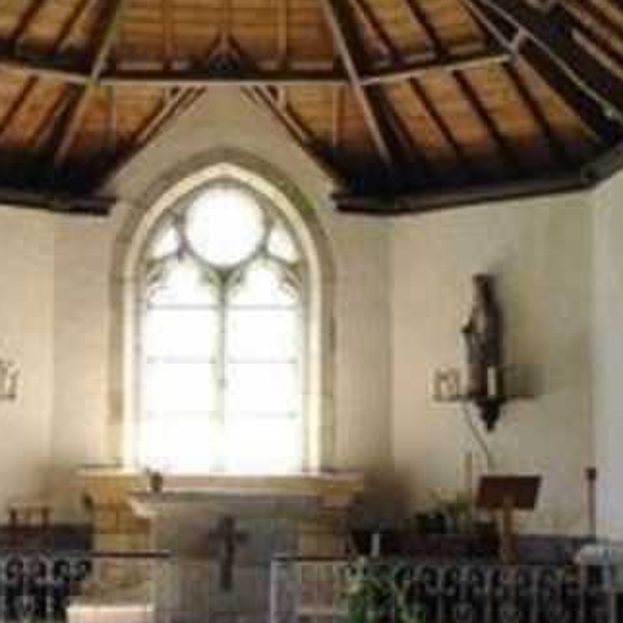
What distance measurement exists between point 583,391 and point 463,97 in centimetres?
276

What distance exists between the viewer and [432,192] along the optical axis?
19.9 meters

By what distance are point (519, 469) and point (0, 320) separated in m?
4.79

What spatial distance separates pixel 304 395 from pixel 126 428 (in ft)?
5.50

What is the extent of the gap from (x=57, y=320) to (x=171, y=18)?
2.98 meters

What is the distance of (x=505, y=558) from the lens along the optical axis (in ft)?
53.6

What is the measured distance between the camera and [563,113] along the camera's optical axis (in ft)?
60.5

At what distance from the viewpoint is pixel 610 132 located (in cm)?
1750

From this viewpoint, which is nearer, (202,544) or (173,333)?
(202,544)

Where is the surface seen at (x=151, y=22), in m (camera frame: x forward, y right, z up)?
(18.93, -1.40, 2.54)

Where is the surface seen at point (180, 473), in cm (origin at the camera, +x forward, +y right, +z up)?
(1960, -118, -146)

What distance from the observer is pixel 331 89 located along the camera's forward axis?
19.6 m

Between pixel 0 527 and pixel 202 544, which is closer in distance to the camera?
pixel 202 544

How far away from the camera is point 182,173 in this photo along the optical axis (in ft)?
65.3

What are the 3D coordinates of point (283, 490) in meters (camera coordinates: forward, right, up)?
(19.07, -0.25, -1.57)

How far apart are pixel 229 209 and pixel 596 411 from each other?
4.04 metres

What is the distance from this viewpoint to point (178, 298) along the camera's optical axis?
20065 millimetres

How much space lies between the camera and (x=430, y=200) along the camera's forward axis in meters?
19.8

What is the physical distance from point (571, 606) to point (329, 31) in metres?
5.34

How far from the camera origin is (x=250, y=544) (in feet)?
47.7
